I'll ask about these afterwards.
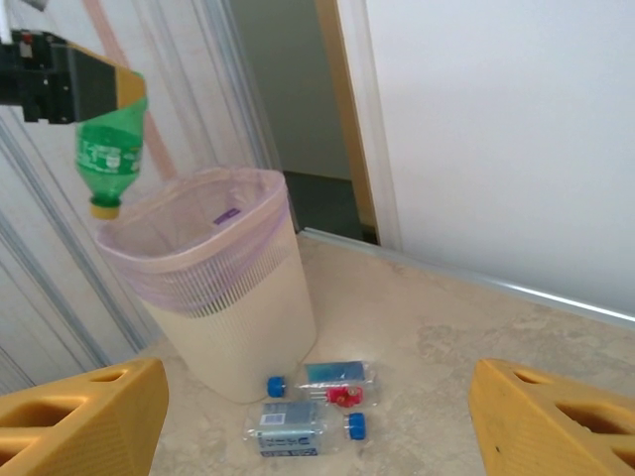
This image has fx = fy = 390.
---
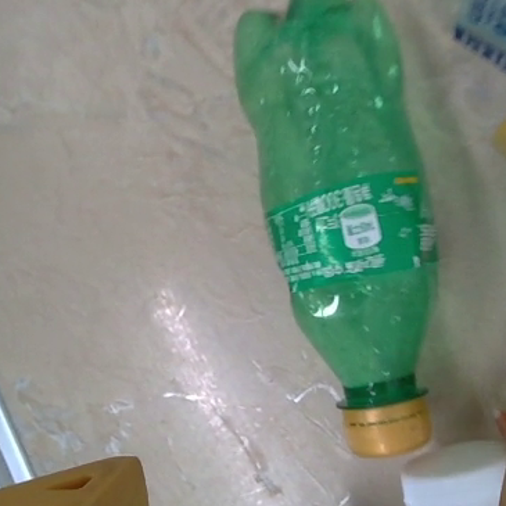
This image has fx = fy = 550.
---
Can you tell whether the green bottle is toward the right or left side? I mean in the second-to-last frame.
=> left
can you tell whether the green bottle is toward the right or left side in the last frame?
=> right
